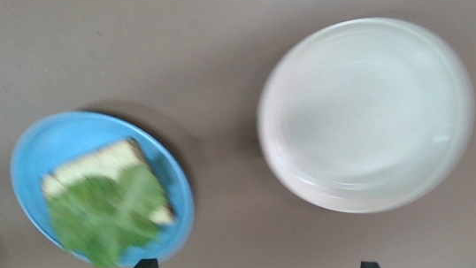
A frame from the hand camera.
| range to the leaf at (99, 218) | 38.3 centimeters |
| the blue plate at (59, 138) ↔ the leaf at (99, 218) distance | 9.7 centimeters |
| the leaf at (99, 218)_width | 9.4 centimeters |
